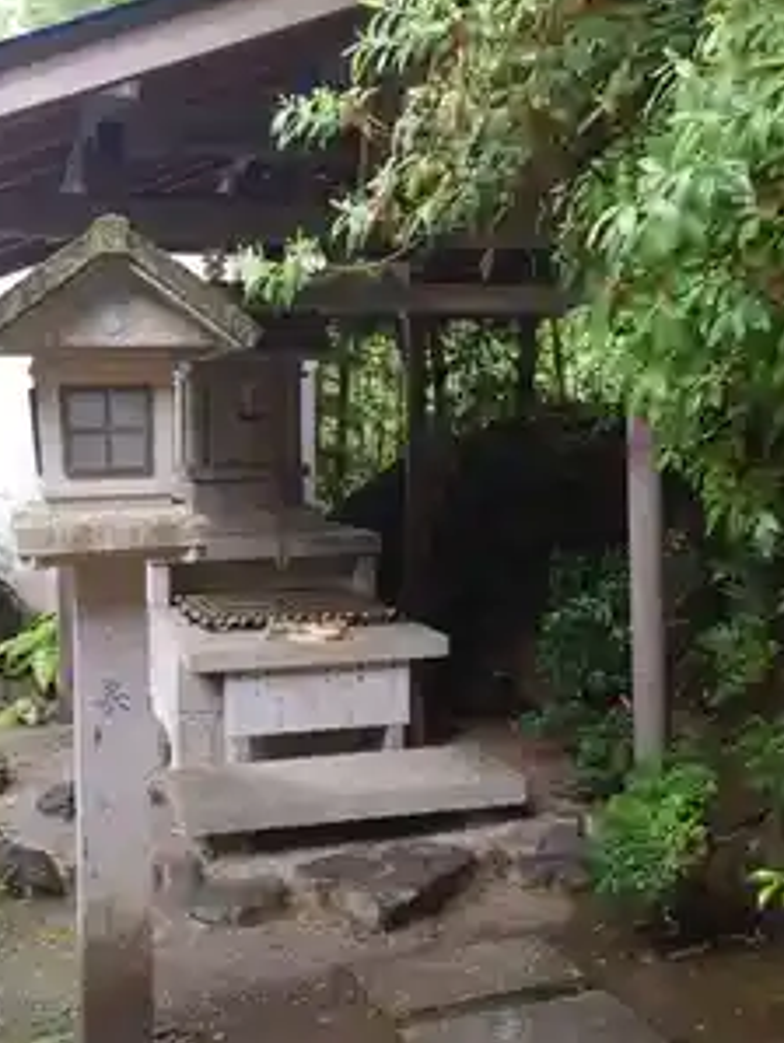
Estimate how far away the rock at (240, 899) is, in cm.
526.6
